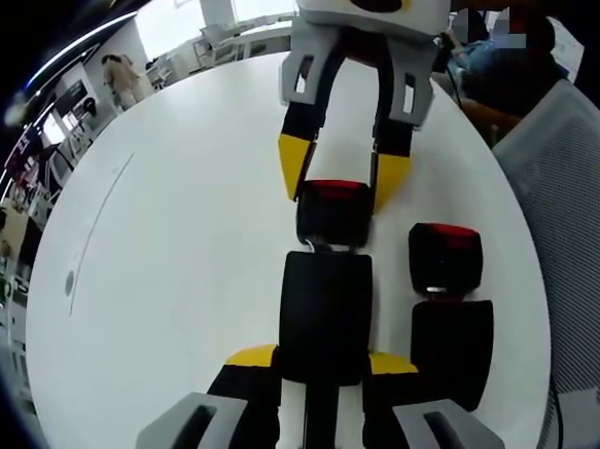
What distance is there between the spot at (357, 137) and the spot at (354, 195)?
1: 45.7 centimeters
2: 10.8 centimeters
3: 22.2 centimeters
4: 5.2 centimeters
2
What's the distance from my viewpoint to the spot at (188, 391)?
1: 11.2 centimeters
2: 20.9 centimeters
1
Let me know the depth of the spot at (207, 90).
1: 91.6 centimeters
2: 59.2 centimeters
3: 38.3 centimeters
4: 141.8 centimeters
3
